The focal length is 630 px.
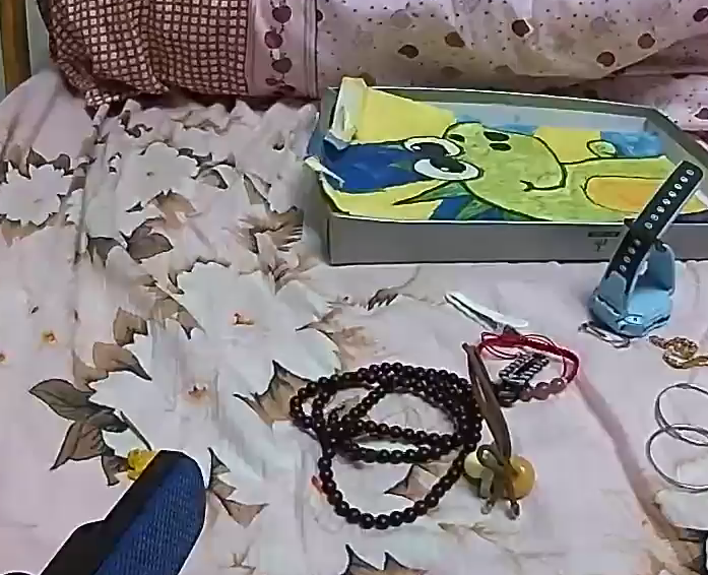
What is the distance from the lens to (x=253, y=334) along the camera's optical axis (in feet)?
1.10

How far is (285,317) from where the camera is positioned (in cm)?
34.8

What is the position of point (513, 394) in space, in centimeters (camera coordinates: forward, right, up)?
(29.7, 7.8, -5.3)

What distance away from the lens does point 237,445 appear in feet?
0.88

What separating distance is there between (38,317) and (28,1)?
22.79 inches

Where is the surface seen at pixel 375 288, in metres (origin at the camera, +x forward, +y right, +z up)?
(0.375, 0.013, 0.000)

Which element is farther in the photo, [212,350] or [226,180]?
[226,180]

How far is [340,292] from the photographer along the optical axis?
372 millimetres

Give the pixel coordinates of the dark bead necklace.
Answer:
(388, 424)

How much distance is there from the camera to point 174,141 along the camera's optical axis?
0.55m

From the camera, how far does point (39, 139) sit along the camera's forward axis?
1.736 feet

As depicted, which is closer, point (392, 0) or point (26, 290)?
point (26, 290)

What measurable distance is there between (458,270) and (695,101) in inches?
16.76

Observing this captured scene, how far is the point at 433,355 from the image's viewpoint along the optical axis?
0.32 meters

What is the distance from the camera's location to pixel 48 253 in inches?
14.67

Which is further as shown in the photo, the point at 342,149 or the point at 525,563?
the point at 342,149

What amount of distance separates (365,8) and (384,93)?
87 mm

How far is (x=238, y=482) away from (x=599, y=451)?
0.17 m
